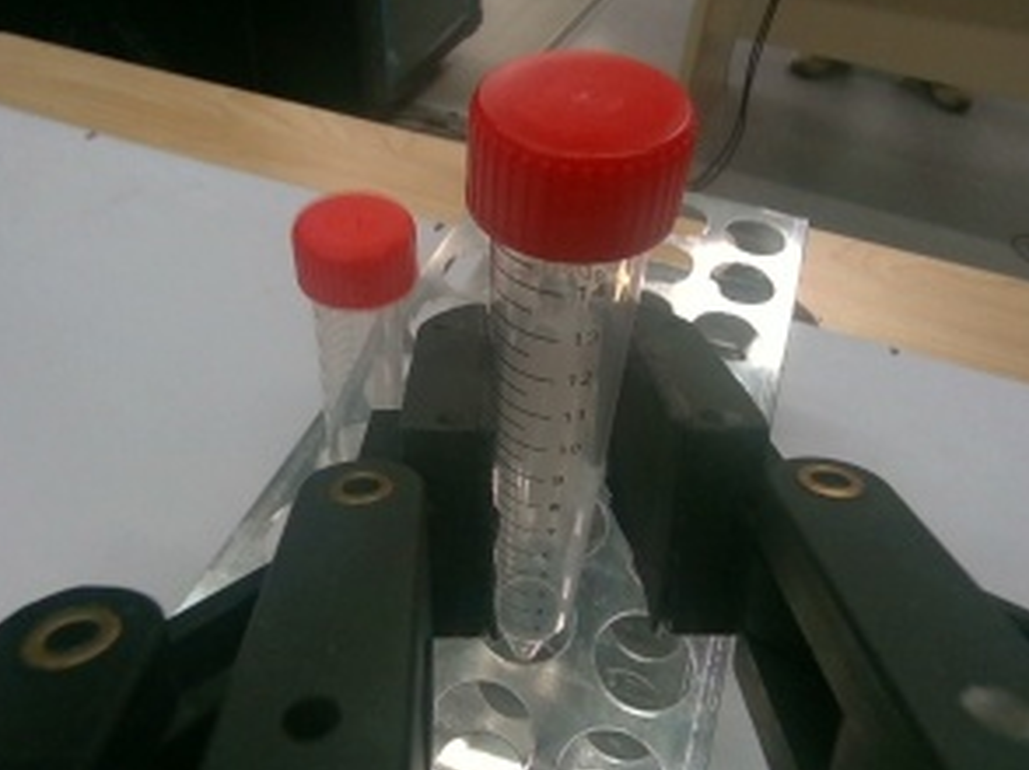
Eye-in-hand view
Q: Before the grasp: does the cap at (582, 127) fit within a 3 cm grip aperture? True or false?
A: true
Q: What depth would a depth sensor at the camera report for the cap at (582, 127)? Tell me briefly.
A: The estimated depth of the cap at (582, 127) from the camera is 6.3 cm.
